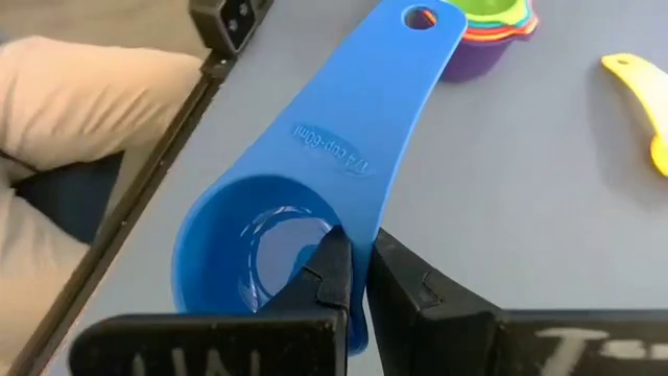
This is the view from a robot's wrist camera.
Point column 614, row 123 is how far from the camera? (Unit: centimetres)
26.2 cm
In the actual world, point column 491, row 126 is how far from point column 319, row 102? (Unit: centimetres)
19.2 cm
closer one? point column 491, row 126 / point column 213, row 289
point column 213, row 289
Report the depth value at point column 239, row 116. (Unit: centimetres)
26.9 cm
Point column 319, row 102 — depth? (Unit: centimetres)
11.9 cm
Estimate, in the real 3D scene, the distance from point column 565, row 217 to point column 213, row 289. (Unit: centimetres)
23.7 cm
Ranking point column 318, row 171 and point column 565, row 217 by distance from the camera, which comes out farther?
point column 565, row 217
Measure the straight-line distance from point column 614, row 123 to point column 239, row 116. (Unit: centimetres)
29.2 cm
